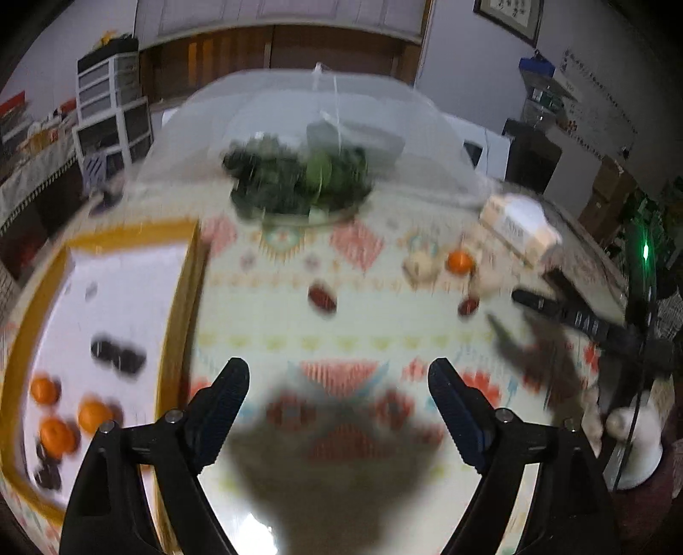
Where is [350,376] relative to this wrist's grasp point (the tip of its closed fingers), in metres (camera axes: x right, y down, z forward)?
(0.009, 0.037, 0.076)

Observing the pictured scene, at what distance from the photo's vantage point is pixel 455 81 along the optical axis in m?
1.013

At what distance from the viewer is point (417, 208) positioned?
415mm

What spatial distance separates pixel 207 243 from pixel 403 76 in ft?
4.765

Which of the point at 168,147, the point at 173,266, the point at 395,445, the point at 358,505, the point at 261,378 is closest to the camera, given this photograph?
the point at 358,505

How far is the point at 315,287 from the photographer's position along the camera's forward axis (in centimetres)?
24.7

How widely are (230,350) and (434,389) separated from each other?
170 millimetres

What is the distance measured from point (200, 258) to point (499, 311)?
351mm

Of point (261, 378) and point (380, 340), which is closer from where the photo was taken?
point (261, 378)

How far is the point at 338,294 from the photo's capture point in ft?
0.868

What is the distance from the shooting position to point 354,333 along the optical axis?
236 millimetres

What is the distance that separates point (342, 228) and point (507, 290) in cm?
24.4

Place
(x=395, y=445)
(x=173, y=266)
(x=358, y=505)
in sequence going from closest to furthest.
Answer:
(x=358, y=505), (x=395, y=445), (x=173, y=266)

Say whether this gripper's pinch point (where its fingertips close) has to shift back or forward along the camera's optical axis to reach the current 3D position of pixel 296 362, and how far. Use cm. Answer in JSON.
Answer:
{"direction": "forward", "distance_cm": 7.9}

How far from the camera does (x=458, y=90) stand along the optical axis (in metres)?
1.056

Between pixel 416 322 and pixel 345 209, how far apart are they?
6.79 inches

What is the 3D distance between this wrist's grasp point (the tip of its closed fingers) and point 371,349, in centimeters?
10.2

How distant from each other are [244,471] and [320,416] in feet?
0.238

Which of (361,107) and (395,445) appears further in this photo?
(361,107)

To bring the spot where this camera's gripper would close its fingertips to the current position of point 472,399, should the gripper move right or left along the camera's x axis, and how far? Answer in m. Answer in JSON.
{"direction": "right", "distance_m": 0.047}

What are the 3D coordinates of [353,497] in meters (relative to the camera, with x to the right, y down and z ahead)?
(0.010, 0.145, 0.140)

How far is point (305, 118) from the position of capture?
0.448m

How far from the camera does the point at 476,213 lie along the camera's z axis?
0.449 meters

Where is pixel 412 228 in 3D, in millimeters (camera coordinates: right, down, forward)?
(108, -90, 369)

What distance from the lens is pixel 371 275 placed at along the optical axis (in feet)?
0.950

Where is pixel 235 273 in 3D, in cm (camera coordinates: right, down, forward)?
(-11.1, -1.7, 26.5)

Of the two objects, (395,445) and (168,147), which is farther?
(168,147)
